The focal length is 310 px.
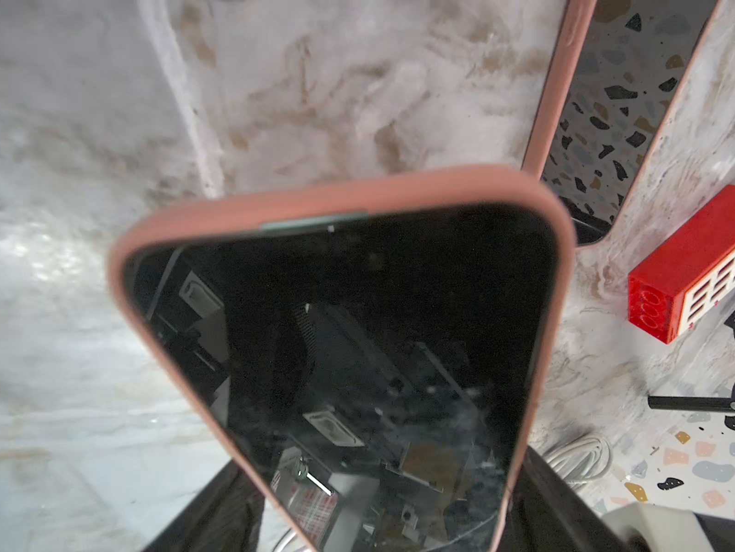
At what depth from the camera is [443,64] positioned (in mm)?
107

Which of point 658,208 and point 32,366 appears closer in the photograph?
point 32,366

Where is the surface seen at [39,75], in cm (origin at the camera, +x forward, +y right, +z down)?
(7.7, -7.5, -4.3)

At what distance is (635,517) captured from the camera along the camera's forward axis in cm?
10.8

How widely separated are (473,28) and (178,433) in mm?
187

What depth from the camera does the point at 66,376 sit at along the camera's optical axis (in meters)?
0.110

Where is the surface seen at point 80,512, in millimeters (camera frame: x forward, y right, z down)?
(138, -124, 96)

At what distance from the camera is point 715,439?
58.4 cm

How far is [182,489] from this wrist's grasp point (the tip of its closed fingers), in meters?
0.121

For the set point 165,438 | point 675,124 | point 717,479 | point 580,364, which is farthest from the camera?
point 717,479

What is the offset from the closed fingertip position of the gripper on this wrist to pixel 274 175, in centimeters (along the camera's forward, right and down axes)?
(1.1, -3.6, -8.4)

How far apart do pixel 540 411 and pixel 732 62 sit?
25.6 cm

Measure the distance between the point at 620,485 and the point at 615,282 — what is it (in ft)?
2.364

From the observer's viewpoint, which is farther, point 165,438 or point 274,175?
point 165,438

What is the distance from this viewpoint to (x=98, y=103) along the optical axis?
0.272 feet

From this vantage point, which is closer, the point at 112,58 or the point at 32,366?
the point at 112,58

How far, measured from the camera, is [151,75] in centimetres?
8.4

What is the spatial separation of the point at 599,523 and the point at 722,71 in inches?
9.07

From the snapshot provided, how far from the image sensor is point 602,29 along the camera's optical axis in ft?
0.363

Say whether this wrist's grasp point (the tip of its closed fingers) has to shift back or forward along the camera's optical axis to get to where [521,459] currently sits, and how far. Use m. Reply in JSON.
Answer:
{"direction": "back", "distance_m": 0.018}

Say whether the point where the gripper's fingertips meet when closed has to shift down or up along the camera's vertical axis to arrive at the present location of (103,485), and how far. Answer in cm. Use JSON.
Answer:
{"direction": "down", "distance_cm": 2.9}

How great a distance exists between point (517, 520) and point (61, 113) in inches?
6.04

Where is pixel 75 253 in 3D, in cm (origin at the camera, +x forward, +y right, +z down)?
(9.5, -8.4, -0.6)

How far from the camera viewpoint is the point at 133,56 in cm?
8.1

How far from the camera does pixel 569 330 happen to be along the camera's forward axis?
22.4 centimetres

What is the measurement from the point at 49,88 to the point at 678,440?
39.23 inches

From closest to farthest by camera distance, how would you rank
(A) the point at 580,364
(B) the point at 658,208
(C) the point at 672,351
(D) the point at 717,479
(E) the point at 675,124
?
(E) the point at 675,124
(B) the point at 658,208
(A) the point at 580,364
(C) the point at 672,351
(D) the point at 717,479
